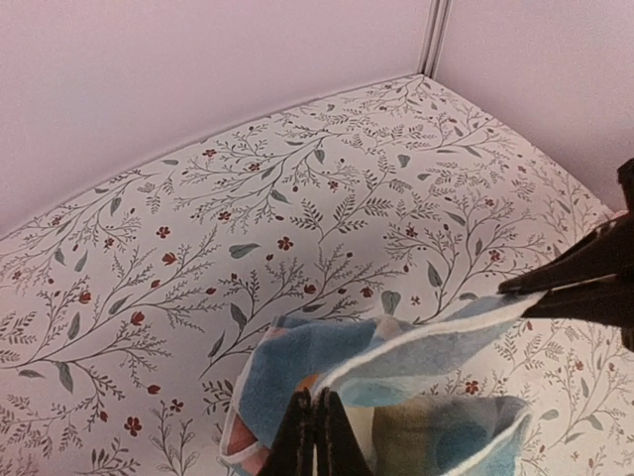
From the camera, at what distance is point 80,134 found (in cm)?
36.3

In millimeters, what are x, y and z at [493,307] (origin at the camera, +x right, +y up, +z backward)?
(80, -33, -133)

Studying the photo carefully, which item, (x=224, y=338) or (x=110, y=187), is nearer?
(x=224, y=338)

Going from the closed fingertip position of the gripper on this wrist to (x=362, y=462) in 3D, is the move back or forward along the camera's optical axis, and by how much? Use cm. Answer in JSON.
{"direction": "back", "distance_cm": 3.5}

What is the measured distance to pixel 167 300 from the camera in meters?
0.307

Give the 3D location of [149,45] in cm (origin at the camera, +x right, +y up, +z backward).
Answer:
(-20.8, 23.8, -34.6)

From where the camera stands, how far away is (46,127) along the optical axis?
32.3 centimetres

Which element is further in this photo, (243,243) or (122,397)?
(243,243)

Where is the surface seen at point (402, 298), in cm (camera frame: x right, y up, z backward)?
(8.7, -6.4, -32.1)

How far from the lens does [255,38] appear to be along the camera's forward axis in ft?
1.411

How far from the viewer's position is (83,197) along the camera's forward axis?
1.280ft

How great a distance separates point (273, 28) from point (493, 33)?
1.404 feet

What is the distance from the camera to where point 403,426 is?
231 millimetres

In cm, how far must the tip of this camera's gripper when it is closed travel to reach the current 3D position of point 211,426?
19.7

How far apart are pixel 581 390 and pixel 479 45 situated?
0.627m

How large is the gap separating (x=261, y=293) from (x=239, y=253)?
53 mm

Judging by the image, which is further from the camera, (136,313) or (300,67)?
(300,67)

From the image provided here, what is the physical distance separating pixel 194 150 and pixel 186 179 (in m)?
0.063

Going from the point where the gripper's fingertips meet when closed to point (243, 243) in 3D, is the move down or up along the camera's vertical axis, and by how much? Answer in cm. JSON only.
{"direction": "up", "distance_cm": 4.1}

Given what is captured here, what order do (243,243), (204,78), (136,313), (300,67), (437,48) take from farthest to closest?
1. (437,48)
2. (300,67)
3. (204,78)
4. (243,243)
5. (136,313)

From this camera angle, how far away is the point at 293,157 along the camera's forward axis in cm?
44.9

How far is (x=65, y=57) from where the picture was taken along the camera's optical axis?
0.287m

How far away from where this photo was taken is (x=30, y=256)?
326mm

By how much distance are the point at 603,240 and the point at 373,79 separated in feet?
1.980

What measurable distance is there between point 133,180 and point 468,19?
26.81 inches

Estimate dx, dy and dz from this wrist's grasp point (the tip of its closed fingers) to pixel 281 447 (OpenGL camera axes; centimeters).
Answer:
(-0.7, 0.5, 3.0)

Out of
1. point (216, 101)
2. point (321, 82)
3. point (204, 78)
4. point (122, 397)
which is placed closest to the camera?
point (122, 397)
